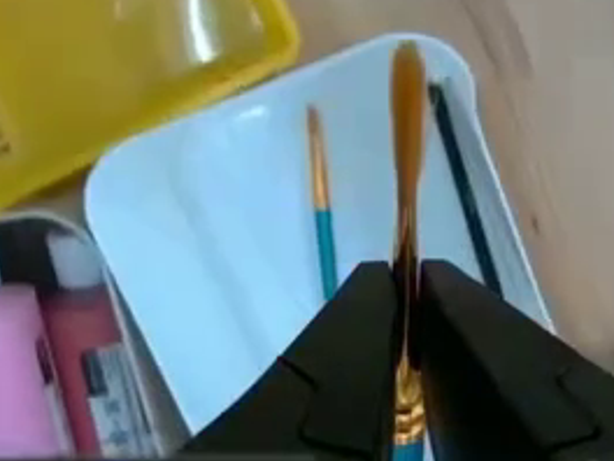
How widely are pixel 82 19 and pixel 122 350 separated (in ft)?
0.457

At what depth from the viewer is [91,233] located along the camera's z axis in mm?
265

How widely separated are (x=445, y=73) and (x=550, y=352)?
24.7 cm

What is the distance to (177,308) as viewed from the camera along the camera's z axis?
0.323 m

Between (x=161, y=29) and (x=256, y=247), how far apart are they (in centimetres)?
10.3

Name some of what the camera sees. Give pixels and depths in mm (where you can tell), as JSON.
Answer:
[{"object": "white tray", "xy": [238, 229], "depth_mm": 338}, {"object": "thin orange-and-blue brush", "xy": [403, 203]}, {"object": "blue-handled brush", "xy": [322, 215], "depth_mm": 331}]

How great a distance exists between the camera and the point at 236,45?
32.0 cm

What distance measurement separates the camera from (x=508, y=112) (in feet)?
1.046

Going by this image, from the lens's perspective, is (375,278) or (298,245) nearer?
(375,278)

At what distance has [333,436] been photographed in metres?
0.063

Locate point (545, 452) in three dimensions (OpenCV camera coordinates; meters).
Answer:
(0.020, 0.018, 0.063)

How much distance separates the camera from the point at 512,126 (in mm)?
320

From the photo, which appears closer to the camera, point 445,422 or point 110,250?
point 445,422

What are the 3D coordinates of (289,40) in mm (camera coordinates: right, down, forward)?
(-6, -73, 290)

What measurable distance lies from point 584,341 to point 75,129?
0.246m

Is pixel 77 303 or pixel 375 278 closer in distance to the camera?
pixel 375 278

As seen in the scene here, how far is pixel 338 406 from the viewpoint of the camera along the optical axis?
0.224ft

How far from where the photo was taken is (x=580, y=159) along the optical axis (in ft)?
1.054
